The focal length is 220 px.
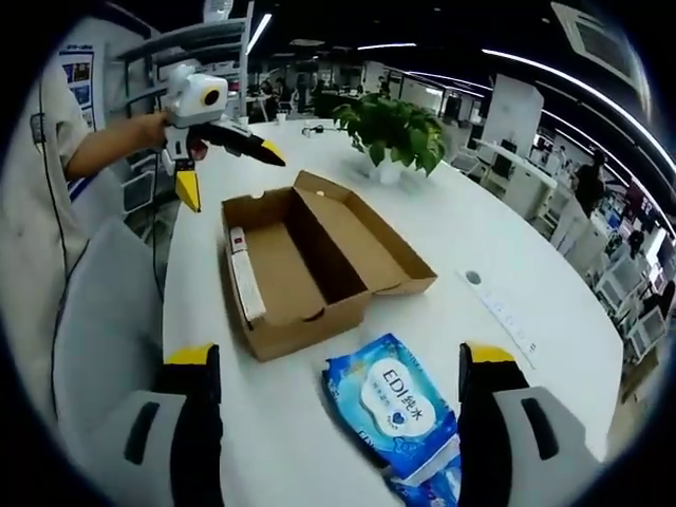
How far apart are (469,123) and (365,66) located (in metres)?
3.201

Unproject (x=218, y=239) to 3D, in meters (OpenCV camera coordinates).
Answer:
(-0.262, -0.022, 0.433)

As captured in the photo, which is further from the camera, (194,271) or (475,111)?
(475,111)

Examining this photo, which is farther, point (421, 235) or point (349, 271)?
point (421, 235)

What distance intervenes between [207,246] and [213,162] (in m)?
0.577

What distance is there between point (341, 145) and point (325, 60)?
5.739 metres

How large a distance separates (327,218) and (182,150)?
26.8 cm

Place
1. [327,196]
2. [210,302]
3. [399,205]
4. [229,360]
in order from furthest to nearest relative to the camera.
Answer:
[399,205]
[327,196]
[210,302]
[229,360]

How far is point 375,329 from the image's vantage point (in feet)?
1.051

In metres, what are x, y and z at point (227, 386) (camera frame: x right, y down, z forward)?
(-0.147, 0.180, 0.226)

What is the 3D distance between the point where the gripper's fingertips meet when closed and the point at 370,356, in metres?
0.145

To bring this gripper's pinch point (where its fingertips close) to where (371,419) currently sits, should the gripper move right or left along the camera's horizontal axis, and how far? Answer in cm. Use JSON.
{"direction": "right", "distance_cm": 2.4}

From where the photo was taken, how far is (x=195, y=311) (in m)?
0.300

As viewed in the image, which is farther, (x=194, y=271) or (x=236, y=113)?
(x=236, y=113)

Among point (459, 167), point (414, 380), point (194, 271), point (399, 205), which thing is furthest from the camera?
point (459, 167)

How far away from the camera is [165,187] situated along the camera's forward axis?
4.207 feet

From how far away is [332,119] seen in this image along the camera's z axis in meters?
1.573

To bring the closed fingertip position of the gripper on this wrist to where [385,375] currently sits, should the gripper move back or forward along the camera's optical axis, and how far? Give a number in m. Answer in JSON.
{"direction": "forward", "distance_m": 0.102}

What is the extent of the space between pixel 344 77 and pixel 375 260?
6.536 metres

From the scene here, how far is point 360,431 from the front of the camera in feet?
0.581

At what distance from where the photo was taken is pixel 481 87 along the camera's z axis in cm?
357.0

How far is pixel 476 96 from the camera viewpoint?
12.477 feet

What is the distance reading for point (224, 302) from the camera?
32.2cm

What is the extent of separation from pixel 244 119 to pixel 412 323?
1.563 meters

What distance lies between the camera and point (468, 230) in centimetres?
55.4

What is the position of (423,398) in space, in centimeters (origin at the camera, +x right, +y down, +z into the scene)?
(10.0, 17.8, 20.8)

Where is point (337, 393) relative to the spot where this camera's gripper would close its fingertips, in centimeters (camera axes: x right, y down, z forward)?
(-1.3, 10.6, 8.5)
